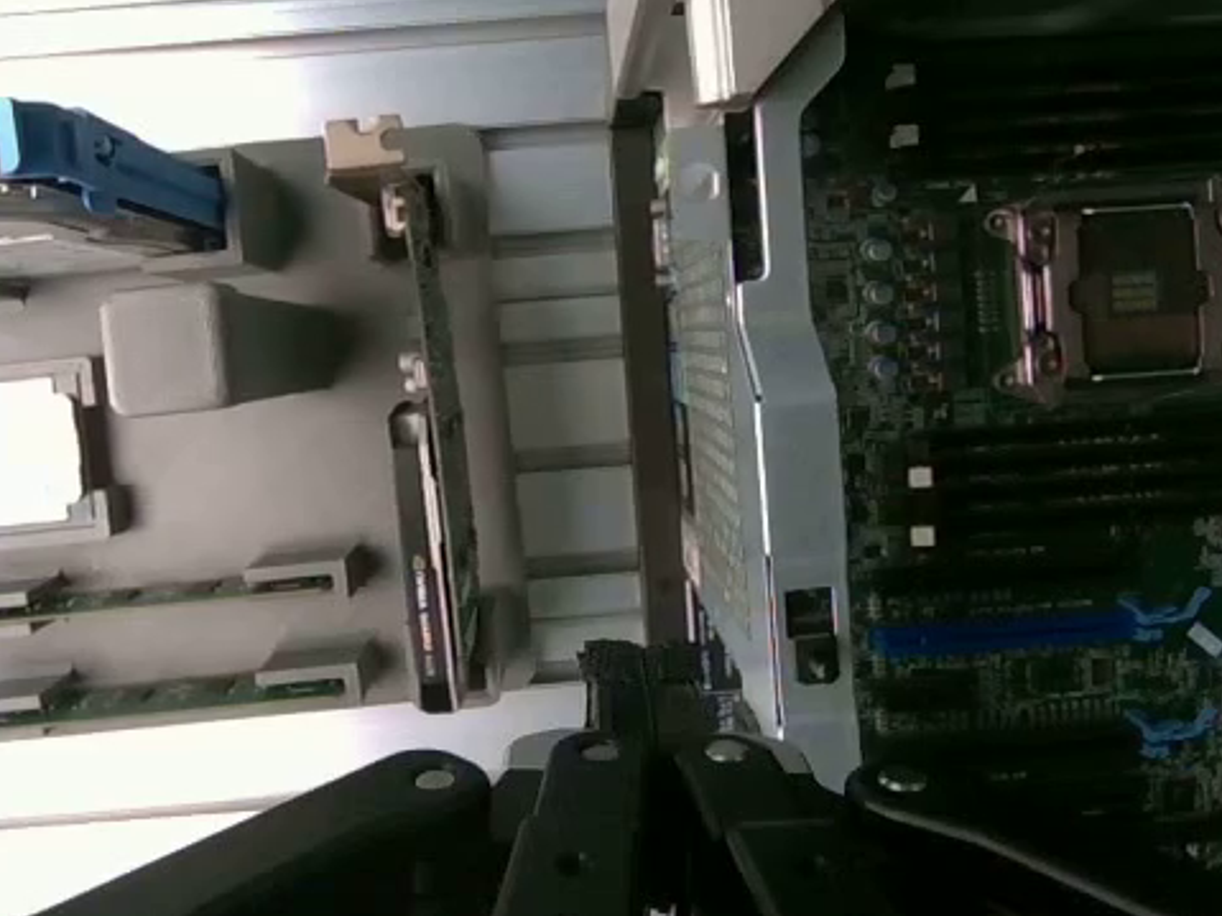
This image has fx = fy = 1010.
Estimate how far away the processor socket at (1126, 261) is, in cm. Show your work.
True size ≈ 6.7 cm
Edge pixels: (1120, 187), (1137, 378)
Size in pixels = √((1137 - 1120)² + (378 - 187)²) = 192 px
Distance = focal length × true size / size in pixels = 1010 × 6.7 / 192 = 35.2 cm
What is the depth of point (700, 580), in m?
0.322
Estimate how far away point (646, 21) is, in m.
0.239
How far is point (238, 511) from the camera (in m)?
0.361
